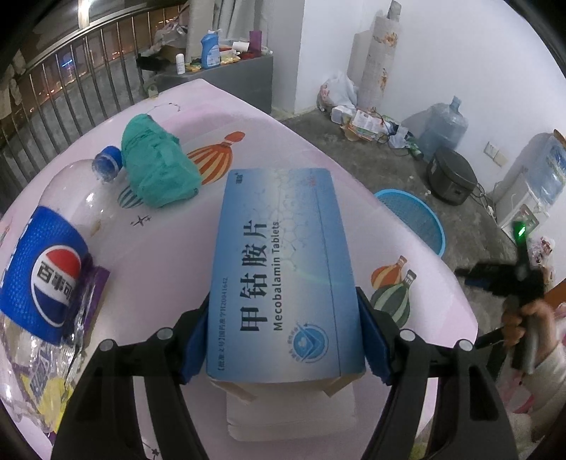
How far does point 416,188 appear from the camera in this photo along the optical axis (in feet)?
2.985

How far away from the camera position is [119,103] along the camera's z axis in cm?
134.7

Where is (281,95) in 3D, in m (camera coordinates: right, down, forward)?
(-0.012, -0.895, 1.150)

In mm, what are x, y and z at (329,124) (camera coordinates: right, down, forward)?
(283, -700, 1181)

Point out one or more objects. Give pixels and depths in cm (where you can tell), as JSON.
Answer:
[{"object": "Pepsi bottle", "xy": [46, 262]}, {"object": "water jug", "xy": [445, 127]}, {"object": "grey cabinet", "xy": [219, 78], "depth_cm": 75.1}, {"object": "pink table", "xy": [198, 241], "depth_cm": 14.0}, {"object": "green crumpled bag", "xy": [155, 173], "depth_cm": 13.4}, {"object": "blue Mecobalamin tablet box", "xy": [283, 269], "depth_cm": 9.5}]

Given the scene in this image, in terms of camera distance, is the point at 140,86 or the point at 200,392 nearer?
the point at 200,392

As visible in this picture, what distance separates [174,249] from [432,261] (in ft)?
0.627

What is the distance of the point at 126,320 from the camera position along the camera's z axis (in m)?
0.105

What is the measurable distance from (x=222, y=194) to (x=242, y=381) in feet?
0.441

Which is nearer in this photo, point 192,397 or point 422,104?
point 192,397

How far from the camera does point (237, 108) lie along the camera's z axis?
259 millimetres

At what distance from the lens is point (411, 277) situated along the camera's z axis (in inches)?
5.24

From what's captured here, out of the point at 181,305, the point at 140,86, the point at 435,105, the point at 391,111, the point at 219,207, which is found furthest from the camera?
the point at 140,86

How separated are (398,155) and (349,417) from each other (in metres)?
1.284

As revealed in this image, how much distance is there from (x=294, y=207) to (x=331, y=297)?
0.167 feet

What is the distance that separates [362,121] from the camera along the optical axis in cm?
105.8

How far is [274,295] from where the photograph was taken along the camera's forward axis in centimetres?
8.9

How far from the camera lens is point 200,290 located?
12.2 centimetres
